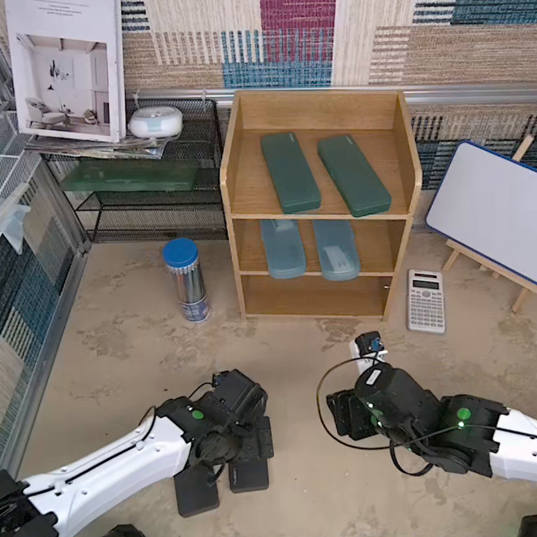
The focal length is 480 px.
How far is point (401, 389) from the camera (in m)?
0.568
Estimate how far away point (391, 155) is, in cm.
92.1
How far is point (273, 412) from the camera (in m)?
0.928
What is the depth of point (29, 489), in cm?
44.9
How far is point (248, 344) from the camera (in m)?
1.033
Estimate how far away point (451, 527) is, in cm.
80.4
